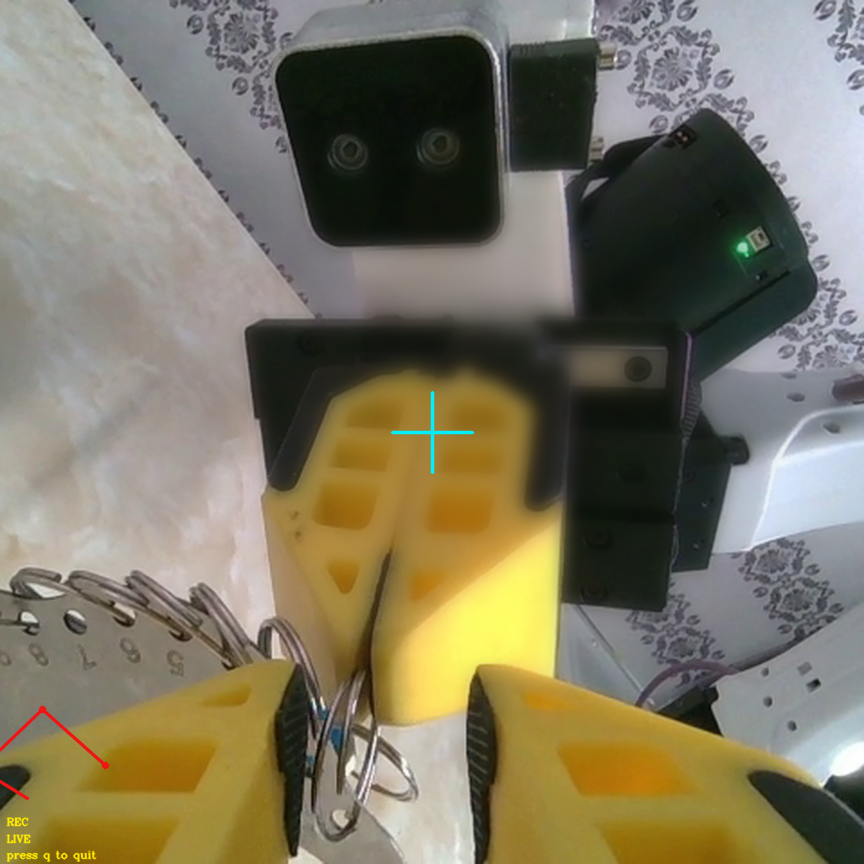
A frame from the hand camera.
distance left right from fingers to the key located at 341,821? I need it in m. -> 0.007 left
